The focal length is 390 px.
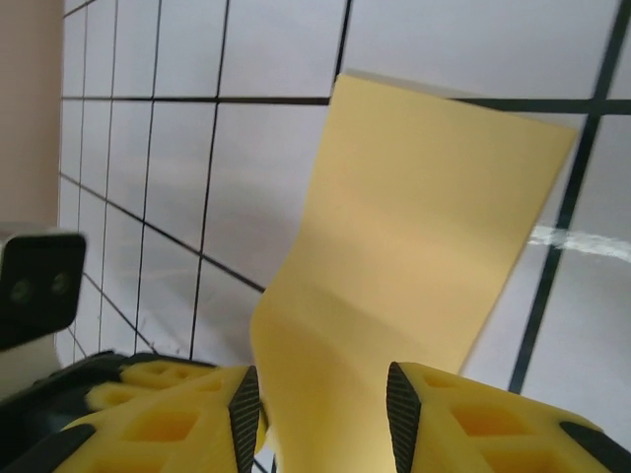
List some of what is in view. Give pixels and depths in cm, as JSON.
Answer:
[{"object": "bowed paper", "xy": [424, 227], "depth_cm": 14.2}]

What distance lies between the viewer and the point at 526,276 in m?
0.12

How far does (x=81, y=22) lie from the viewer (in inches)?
17.34

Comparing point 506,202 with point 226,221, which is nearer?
point 506,202

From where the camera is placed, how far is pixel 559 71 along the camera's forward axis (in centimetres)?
11.0

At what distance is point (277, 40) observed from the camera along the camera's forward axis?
198mm

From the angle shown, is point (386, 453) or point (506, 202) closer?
point (506, 202)

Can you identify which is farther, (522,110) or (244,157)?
(244,157)

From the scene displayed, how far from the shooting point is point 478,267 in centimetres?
12.9

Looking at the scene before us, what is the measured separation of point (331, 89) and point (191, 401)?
143 mm

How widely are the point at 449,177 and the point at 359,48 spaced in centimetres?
6.9

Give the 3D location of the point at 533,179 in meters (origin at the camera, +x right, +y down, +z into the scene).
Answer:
(0.066, -0.018, 0.116)

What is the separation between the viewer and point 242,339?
0.753 ft

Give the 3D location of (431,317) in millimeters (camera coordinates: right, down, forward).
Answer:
(42, 28, 142)

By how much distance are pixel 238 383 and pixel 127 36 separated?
1.214 feet

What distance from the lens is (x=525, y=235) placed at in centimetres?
11.8

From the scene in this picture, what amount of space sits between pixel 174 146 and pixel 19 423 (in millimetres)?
201

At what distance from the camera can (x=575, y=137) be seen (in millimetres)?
108
